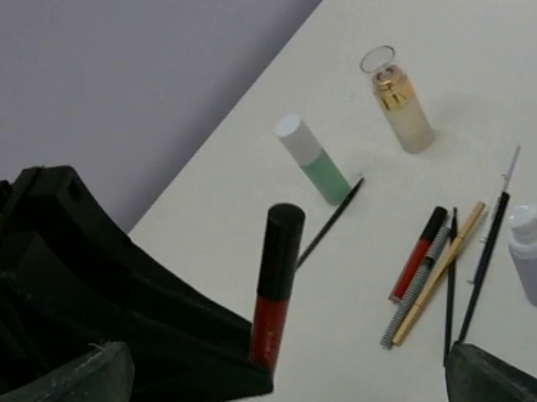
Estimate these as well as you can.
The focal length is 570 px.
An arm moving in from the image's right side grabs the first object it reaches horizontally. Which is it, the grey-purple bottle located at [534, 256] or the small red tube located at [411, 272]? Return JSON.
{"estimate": "the grey-purple bottle"}
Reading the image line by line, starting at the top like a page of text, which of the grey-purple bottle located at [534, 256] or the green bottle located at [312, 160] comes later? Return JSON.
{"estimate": "the grey-purple bottle"}
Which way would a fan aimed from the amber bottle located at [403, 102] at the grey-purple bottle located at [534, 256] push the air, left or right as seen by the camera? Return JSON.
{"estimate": "right"}
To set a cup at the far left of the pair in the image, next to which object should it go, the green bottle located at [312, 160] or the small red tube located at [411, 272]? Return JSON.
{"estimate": "the green bottle"}
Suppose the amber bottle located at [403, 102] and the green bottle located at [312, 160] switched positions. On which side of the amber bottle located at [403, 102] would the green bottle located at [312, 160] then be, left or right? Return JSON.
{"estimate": "right"}
